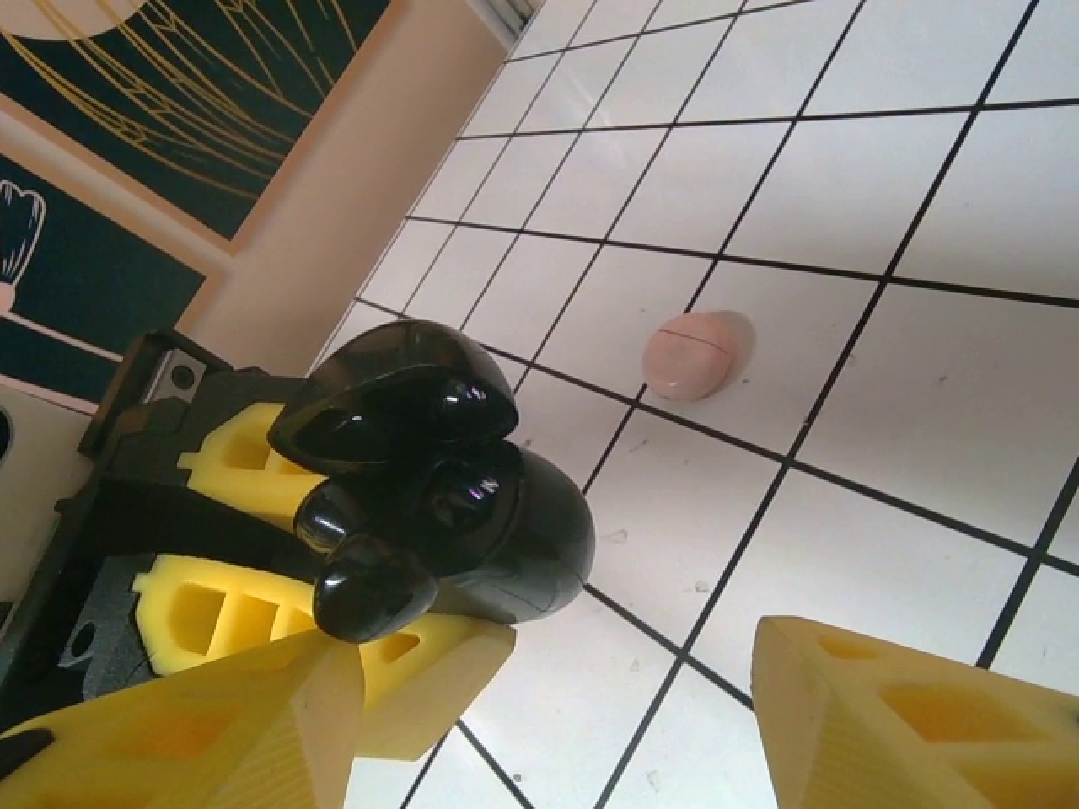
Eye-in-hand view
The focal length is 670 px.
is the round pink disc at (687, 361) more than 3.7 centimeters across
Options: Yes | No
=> Yes
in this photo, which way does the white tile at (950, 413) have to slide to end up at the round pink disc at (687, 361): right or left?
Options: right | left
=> left
